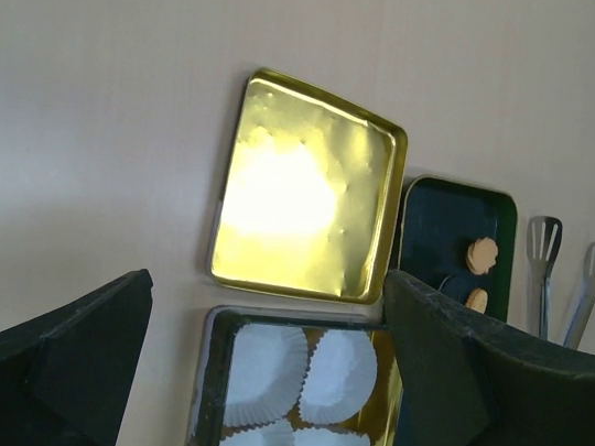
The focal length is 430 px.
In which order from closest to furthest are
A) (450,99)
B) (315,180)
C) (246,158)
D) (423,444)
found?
(423,444) < (246,158) < (315,180) < (450,99)

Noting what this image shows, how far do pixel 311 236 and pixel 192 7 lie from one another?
203 millimetres

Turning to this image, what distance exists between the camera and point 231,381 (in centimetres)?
33.3

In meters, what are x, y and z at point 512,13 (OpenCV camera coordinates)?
(0.255, -0.248, 0.518)

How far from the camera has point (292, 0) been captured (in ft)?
1.188

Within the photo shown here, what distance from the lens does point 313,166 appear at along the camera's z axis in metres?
0.378

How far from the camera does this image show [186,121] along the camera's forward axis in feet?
1.044

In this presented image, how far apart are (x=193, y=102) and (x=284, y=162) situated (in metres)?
0.088

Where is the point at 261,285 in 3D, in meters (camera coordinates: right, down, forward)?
(-0.030, 0.052, 0.355)

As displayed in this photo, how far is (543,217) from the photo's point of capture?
56.2 centimetres

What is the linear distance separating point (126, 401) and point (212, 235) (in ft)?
0.693

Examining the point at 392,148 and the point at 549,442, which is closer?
the point at 549,442

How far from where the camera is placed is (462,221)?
482 millimetres

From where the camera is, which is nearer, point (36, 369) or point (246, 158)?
point (36, 369)

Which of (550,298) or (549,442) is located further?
(550,298)

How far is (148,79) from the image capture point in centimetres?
30.3

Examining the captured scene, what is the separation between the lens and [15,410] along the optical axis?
7.2 centimetres

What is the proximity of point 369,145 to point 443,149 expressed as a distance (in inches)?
4.03

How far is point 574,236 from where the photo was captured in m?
0.609

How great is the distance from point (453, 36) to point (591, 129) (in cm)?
30.3

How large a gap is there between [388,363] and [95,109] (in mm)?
315

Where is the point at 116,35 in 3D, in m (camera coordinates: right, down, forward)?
(-0.124, -0.128, 0.291)

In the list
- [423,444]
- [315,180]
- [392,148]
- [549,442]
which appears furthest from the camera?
[392,148]
